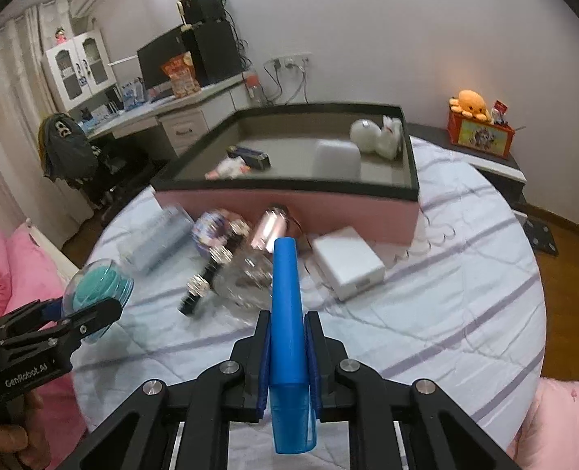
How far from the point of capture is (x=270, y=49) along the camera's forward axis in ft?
3.779

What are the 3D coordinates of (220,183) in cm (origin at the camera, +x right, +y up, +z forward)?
(-6.6, 5.0, 23.2)

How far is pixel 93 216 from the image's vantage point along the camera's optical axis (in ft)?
6.308

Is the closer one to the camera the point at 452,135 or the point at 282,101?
the point at 452,135

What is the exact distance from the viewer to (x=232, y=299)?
0.615 feet

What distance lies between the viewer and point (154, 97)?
4.816 ft

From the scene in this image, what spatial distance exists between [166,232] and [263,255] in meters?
0.116

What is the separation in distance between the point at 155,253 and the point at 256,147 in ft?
0.803

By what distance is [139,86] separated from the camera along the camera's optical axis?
5.189ft

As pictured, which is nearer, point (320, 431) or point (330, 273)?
point (320, 431)

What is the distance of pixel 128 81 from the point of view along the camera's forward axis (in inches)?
62.79

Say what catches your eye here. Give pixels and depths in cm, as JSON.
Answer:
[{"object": "blue stick", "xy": [285, 304], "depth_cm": 11.0}, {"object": "teal case", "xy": [95, 289], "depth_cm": 14.0}, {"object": "pink box", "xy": [291, 210], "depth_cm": 21.7}]

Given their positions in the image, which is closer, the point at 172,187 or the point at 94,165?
the point at 172,187

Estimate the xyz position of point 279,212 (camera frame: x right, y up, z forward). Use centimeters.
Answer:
(-0.9, 1.9, 21.1)

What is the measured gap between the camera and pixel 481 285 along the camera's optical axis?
0.161m

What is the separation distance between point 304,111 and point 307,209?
9.53 inches

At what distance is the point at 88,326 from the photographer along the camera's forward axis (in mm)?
116

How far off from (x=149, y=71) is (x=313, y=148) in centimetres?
171.9
